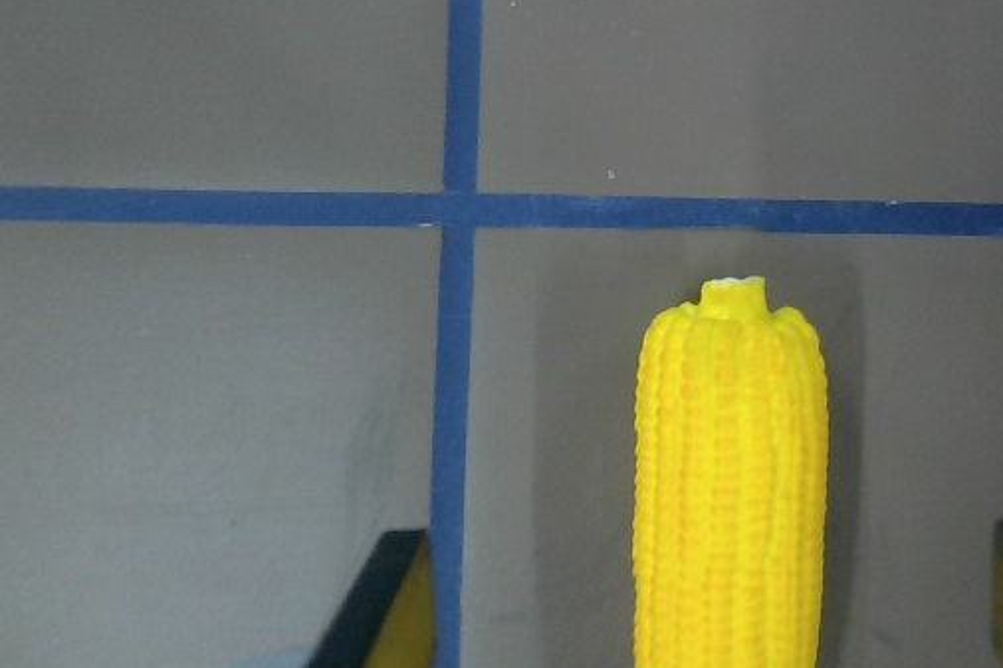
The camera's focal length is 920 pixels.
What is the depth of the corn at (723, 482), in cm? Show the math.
Physical size ≈ 4.8 cm
Edge pixels: (636, 480), (824, 486)
Apparent size = sqrt((824 - 636)^2 + (486 - 480)^2) = 188 px
Depth = focal length * physical size / apparent size = 920 * 4.8 / 188 = 23.5 cm
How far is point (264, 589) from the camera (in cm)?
26.7
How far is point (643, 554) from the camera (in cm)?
23.8
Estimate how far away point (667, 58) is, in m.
0.273
